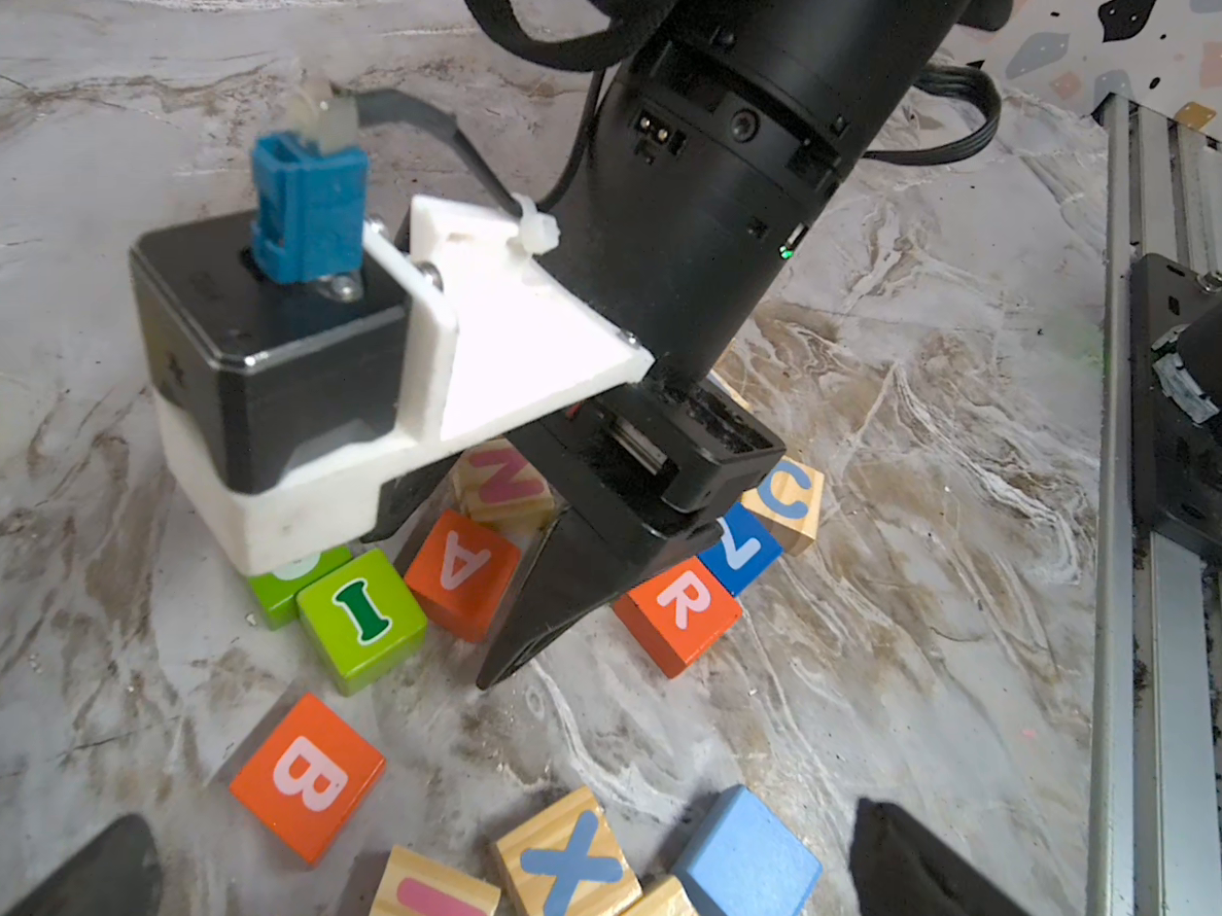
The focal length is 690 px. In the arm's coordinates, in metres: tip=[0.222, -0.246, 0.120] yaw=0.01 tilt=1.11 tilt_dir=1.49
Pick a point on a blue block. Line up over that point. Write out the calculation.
Blue block: at (749, 870)
Where the gripper would land: (448, 913)
Offset right in the picture ≈ 0.082 m
Offset up in the picture ≈ 0.010 m
Picture right, in the arm's axes = (cos(yaw), sin(yaw)) = (cos(0.01), sin(0.01)) = (1.000, 0.010)
Picture up, in the arm's axes = (-sin(yaw), cos(yaw)) = (-0.010, 1.000)
Move = offset right × picture right + offset up × picture up = 0.082 × (1.000, 0.010) + 0.010 × (-0.010, 1.000) = (0.082, 0.011) m
New position = tip + move = (0.222, -0.246) + (0.082, 0.011) = (0.304, -0.235) m
Distance to move = √(0.082² + 0.011²) = 0.083 m
Lined up before the move (within 0.02 m)? 0.083 ≥ 0.02, so no
